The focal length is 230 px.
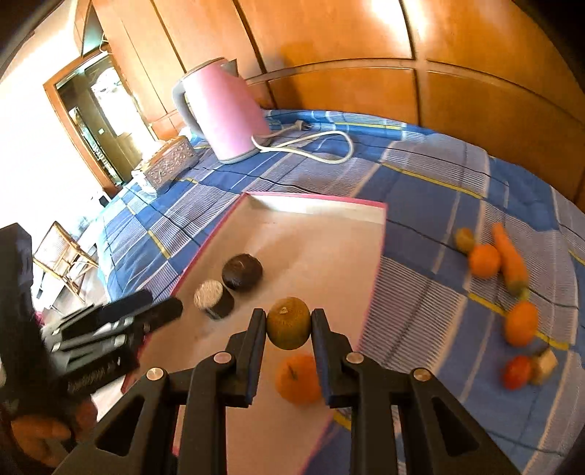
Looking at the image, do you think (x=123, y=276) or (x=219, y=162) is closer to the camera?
(x=123, y=276)

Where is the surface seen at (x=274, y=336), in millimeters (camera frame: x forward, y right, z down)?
(110, -7, 42)

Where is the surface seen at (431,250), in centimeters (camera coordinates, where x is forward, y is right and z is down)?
(20.4, 15.2, -0.4)

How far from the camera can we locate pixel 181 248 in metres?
0.314

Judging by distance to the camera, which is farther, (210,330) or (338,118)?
(338,118)

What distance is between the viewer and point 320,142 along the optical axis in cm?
40.6

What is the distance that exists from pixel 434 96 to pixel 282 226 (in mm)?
370

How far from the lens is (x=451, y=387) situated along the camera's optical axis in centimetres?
11.9

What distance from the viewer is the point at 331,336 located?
0.303ft

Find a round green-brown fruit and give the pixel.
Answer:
[288, 323]

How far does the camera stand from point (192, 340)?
0.207 m

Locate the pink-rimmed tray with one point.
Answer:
(377, 256)

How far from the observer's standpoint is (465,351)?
0.436 ft

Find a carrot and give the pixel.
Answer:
(510, 261)

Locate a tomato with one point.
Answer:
(517, 371)

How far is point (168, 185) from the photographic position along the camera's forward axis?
0.518m

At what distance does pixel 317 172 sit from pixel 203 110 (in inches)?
11.12

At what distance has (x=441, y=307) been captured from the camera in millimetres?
166

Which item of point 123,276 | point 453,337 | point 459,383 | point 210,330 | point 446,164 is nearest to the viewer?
point 459,383

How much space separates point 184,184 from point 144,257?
0.230 m

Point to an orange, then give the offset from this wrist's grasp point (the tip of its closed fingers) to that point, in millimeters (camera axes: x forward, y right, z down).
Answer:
(298, 380), offset (3, 6, 46)

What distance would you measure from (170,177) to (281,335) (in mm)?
567
